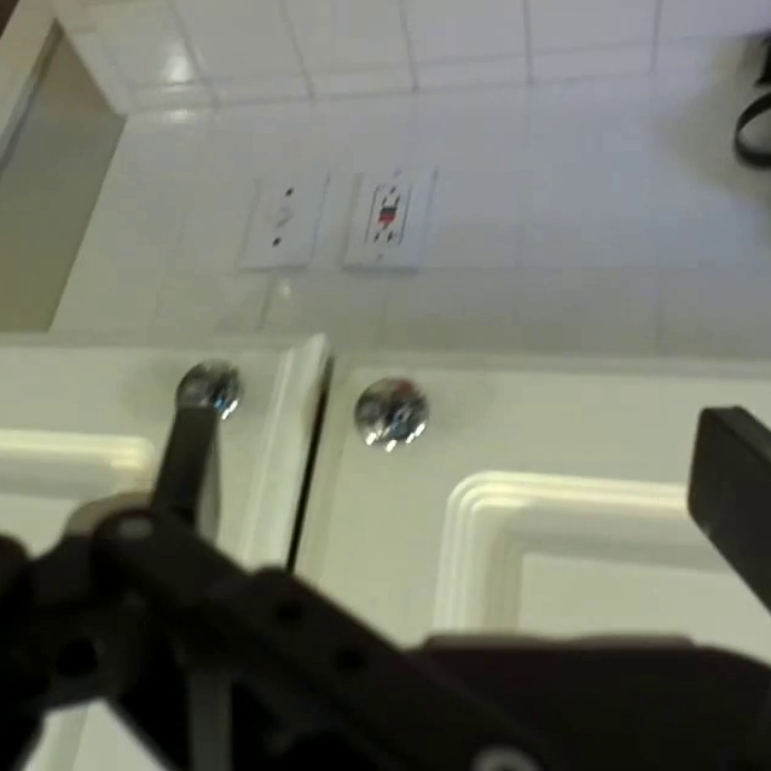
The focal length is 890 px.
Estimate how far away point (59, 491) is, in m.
0.392
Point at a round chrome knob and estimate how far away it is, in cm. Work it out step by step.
Position in the image: (213, 386)
Edges: (183, 379), (239, 394)
Apparent size = sqrt((239 - 183)^2 + (394 - 379)^2) = 58 px
Real size: about 2.6 cm
Depth = focal length * real size / apparent size = 890 * 2.6 / 58 = 39.9 cm
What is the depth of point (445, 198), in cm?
84.6
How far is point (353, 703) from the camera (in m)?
0.079
